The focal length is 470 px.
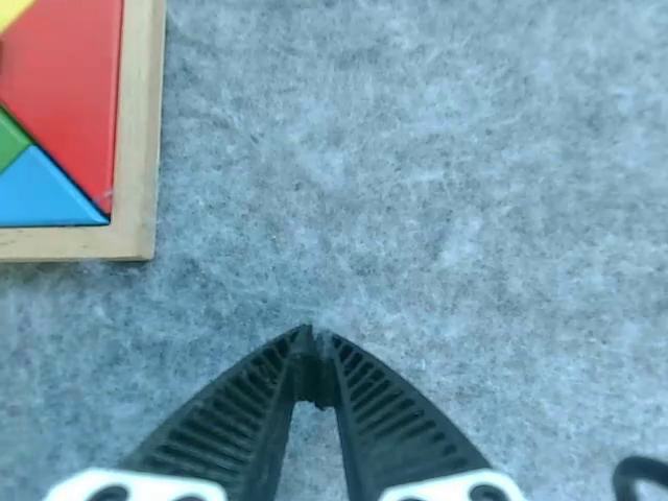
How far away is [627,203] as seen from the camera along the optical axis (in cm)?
13.3

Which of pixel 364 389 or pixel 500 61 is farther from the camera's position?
pixel 500 61

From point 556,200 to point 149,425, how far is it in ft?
0.434

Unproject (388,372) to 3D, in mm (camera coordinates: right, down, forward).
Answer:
(10, 27, 106)

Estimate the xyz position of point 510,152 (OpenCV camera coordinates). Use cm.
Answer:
(4.8, -2.8, 13.7)

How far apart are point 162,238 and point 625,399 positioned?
5.44 inches

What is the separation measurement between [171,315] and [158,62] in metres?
0.078

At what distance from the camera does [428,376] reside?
132 mm

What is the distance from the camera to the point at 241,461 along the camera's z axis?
0.084 m

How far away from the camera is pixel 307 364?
0.114 metres

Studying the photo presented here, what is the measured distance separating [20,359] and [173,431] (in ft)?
0.272

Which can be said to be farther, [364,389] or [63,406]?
[63,406]

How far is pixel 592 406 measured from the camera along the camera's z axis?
0.127 m

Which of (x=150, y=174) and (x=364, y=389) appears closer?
(x=364, y=389)

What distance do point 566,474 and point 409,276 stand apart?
6.6 cm

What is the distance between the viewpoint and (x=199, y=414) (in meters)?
0.093

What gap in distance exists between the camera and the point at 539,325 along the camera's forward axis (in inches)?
5.15

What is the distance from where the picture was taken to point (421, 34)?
14.5cm

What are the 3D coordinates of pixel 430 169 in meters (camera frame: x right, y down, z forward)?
(0.025, -0.024, 0.138)

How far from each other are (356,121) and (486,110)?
0.127ft

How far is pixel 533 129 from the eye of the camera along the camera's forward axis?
13.7 centimetres
